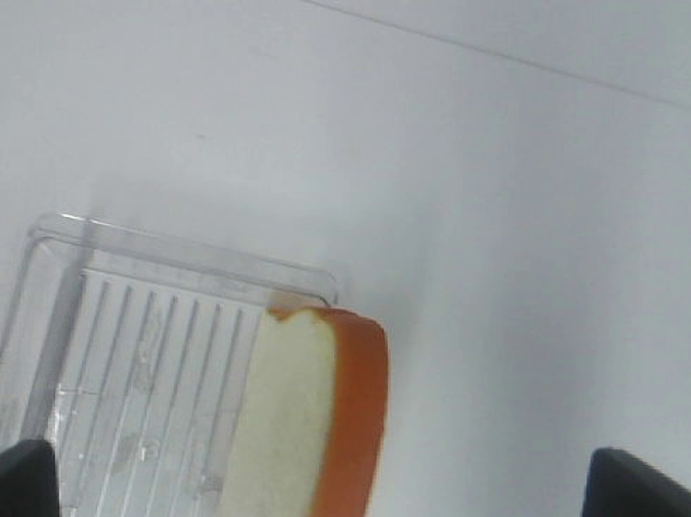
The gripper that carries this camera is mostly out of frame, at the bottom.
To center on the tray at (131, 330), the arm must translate left.
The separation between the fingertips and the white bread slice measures 4 inches.
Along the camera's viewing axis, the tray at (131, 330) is 13 inches out.
